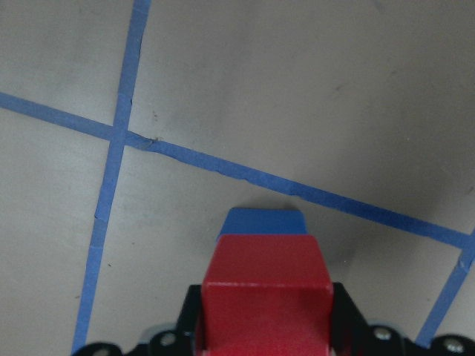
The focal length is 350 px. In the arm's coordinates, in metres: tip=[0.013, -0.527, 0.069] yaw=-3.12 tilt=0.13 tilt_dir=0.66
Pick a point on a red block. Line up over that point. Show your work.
Red block: pixel (268, 287)
Going straight down, the gripper lands at: (264, 302)
Gap right in the image ≈ 0.002 m
Gap up in the image ≈ 0.019 m
Image right, in the arm's axes = (cos(yaw), sin(yaw)) = (cos(-3.12), sin(-3.12)) = (-1.000, -0.022)
Image up, in the arm's axes = (-sin(yaw), cos(yaw)) = (0.022, -1.000)
Move = gap right · image right + gap up · image up = 0.002 · (-1.000, -0.022) + 0.019 · (0.022, -1.000) = (-0.002, -0.019) m
Target = tip + move = (0.013, -0.527) + (-0.002, -0.019) = (0.011, -0.546) m
Distance to move = √((-0.002)² + (-0.019)²) = 0.019 m
Lined up before moving (within 0.02 m)? 0.019 < 0.02, so yes
